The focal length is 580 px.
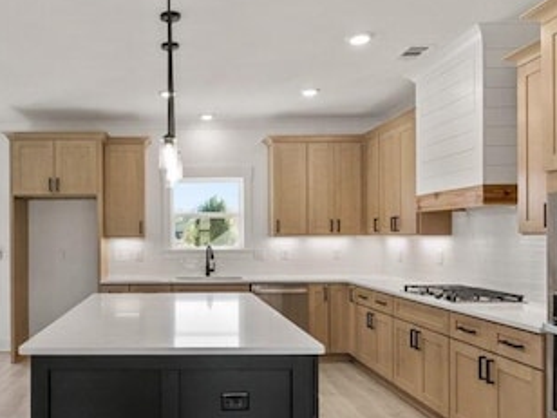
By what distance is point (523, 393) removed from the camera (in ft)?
10.5

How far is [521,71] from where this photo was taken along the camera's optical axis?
3777 millimetres

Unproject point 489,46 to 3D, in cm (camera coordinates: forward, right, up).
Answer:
(406, 128, 101)

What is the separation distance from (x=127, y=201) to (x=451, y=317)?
11.5 ft

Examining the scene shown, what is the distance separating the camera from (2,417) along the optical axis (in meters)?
3.84

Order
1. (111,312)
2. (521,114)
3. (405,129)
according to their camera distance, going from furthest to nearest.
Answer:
(405,129), (521,114), (111,312)

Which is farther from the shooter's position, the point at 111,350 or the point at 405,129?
the point at 405,129

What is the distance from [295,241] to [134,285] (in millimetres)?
1932

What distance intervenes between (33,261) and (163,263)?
1.47 metres

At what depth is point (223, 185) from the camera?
6.60 metres

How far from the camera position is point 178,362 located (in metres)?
2.30

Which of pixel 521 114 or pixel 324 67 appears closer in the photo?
pixel 521 114

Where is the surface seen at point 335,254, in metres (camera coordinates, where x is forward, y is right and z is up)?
(6.73, 0.60, -0.52)

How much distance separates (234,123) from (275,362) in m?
4.55

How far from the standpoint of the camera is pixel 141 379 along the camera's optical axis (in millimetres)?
2280

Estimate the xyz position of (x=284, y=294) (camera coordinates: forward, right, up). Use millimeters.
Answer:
(5887, 39, -854)

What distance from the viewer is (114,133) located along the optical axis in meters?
6.36

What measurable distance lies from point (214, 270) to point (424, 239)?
215cm

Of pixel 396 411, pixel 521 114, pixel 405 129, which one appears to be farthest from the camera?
pixel 405 129

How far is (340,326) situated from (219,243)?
1.59m

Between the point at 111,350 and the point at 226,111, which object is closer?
the point at 111,350

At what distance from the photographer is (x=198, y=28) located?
3754mm

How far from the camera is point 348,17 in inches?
150
